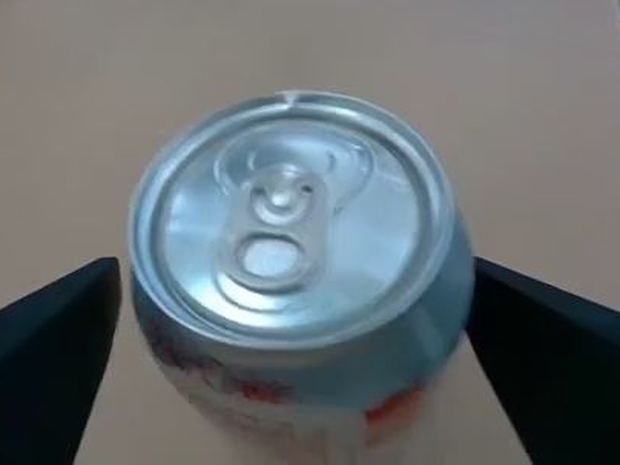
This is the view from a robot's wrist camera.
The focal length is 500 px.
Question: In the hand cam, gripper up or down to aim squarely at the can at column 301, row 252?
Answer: Shift up, then it points at the can at column 301, row 252.

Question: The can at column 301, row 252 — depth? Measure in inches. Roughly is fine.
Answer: Maybe 3 in.

